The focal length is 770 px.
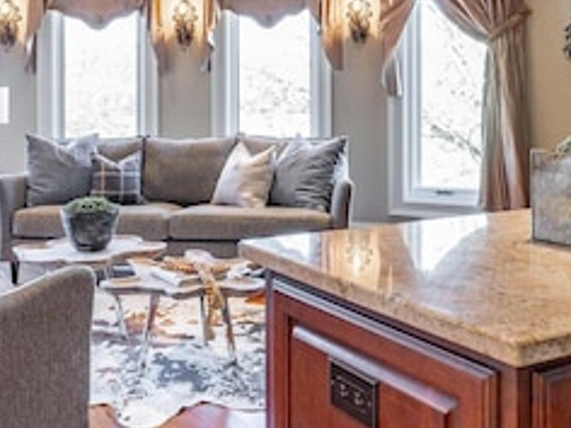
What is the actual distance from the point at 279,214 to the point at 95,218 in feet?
4.67

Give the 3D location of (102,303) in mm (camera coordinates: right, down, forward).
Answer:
(-1071, 502, 4593)

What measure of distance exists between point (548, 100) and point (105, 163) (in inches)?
122

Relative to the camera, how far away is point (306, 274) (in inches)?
55.3

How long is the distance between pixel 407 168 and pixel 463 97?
68cm

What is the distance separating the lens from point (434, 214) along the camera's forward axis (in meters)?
5.97

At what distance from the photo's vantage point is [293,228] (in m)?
4.78

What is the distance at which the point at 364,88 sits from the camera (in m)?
6.00

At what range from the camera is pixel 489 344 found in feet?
3.49

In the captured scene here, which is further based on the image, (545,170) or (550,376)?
(545,170)

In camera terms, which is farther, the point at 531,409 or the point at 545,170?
the point at 545,170

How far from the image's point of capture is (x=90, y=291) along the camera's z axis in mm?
2391

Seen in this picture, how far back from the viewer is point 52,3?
5.85 meters

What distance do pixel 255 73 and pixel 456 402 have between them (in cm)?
531

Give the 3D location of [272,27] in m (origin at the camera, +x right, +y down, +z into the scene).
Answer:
(-0.11, -1.52, 6.10)

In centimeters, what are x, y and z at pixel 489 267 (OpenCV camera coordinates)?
(37, 9, 144)

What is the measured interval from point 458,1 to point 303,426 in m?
4.62

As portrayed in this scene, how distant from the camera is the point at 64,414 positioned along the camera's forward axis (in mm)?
2394

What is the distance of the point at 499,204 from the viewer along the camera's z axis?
546 centimetres

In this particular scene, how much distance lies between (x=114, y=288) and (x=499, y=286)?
2391 mm
